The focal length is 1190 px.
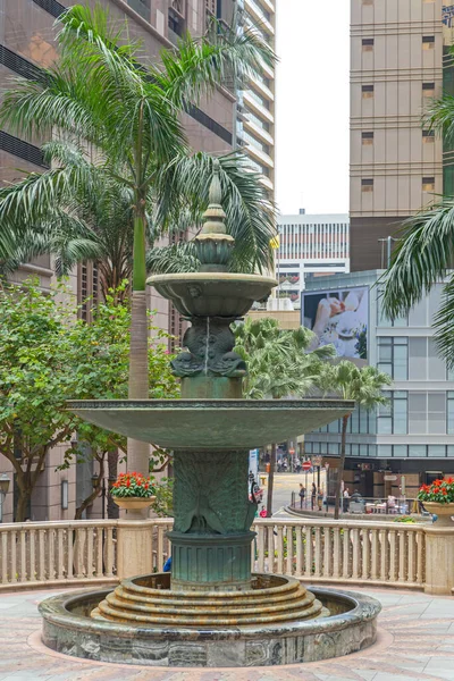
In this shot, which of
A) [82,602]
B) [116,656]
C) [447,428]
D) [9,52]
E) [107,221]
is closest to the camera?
[116,656]

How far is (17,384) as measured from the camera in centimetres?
2645

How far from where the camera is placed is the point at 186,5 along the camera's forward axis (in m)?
60.3

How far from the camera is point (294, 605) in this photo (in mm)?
13289

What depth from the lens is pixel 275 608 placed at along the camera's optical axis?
13.0 metres

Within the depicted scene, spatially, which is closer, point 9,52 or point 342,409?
point 342,409

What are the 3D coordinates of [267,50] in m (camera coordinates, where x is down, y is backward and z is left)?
(-5.54, -22.70, -0.77)

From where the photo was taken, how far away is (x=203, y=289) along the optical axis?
44.5 ft

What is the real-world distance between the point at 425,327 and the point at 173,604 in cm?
6608

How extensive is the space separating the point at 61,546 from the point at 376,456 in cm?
6216

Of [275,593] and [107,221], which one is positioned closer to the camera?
[275,593]

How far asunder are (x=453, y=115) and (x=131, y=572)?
32.1ft

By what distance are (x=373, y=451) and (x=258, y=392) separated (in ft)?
90.9

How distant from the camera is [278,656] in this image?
484 inches

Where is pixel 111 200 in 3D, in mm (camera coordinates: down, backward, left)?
(-3353, -28406, 2756)

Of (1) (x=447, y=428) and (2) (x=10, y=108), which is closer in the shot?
(2) (x=10, y=108)

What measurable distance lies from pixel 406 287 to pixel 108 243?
11662 millimetres

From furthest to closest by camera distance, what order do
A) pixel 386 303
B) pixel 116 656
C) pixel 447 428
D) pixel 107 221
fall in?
pixel 447 428 → pixel 107 221 → pixel 386 303 → pixel 116 656

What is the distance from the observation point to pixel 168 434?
12891 mm

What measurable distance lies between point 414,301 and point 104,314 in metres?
10.1

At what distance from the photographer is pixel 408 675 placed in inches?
464

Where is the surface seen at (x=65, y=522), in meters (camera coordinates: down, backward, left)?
(2.71, -17.67, 2.41)

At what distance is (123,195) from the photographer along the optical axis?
93.3ft
